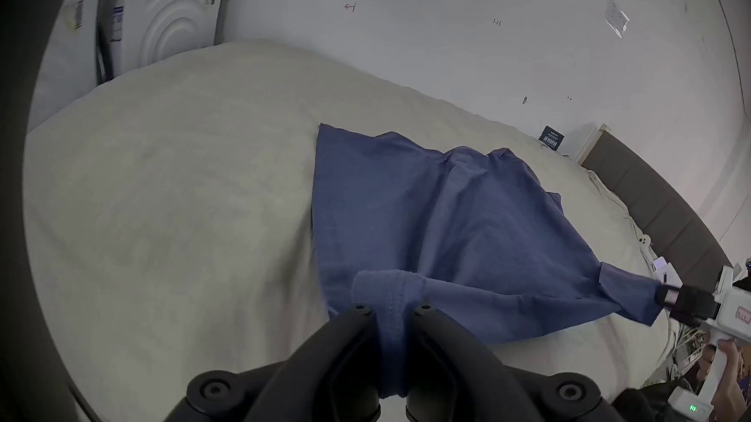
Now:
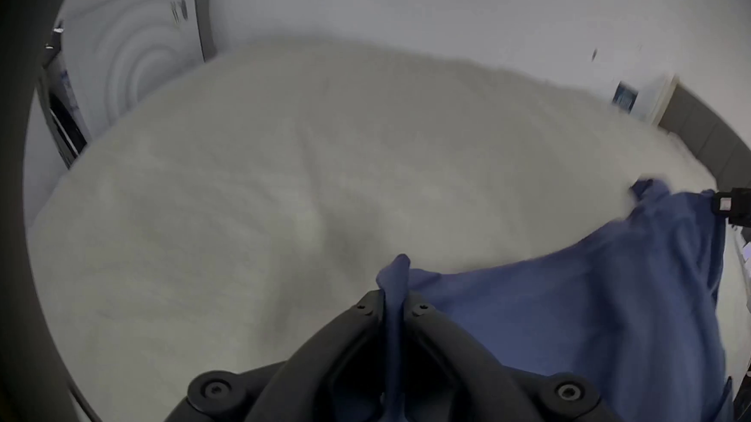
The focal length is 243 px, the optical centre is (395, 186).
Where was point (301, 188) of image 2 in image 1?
[297, 122]
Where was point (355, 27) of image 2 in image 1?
[338, 49]
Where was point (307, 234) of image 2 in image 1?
[299, 137]
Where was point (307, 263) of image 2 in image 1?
[297, 146]
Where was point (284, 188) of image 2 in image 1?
[288, 121]
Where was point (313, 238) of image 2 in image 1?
[301, 139]
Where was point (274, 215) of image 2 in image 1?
[283, 128]
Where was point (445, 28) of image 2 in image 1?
[404, 63]
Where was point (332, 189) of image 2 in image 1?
[312, 126]
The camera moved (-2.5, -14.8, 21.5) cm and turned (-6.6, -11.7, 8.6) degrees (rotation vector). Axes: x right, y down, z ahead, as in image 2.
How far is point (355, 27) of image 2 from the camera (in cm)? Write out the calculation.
In image 1: (338, 49)
Lens distortion: too large to triangulate
Estimated depth ~ 73.8 cm
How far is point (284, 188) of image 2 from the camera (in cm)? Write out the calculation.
In image 1: (288, 121)
Lens distortion: too large to triangulate
Estimated depth ~ 21.7 cm
